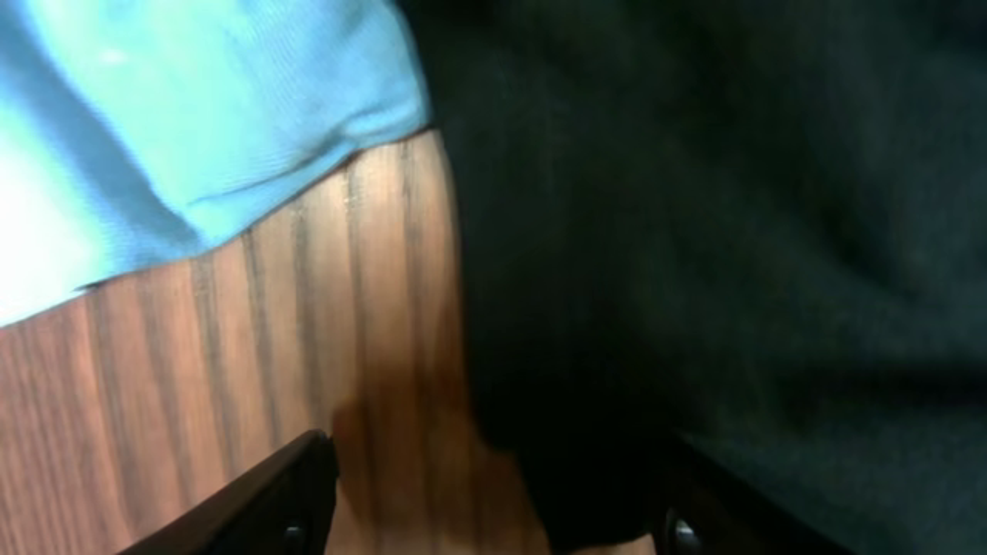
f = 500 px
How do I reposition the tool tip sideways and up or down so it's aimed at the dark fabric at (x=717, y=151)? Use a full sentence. To aim the arm at the dark fabric, jog it 39 mm right and 55 mm up.
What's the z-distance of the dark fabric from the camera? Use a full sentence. Looking through the camera, the dark fabric is about 85 mm away.
